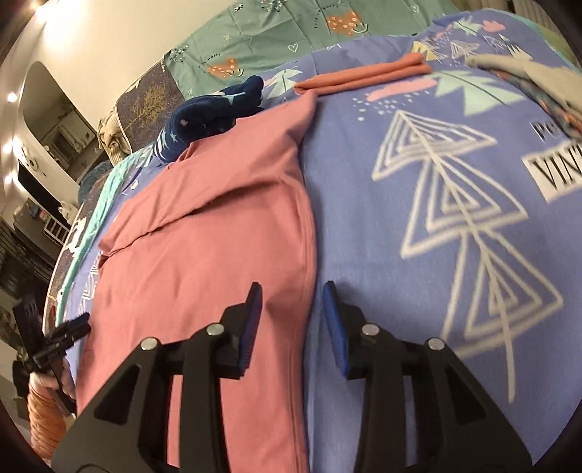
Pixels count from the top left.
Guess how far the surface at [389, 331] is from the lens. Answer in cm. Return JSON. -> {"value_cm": 9.5}
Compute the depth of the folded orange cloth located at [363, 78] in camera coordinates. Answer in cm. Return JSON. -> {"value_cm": 23.2}
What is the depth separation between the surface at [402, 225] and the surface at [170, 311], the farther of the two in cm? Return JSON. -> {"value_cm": 3.8}
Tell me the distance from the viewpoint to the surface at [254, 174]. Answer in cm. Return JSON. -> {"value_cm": 18.6}
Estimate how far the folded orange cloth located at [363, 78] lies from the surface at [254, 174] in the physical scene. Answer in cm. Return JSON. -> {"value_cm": 20.2}
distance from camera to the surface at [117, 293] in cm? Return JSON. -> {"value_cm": 21.7}
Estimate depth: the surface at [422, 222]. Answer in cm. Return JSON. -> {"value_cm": 11.2}
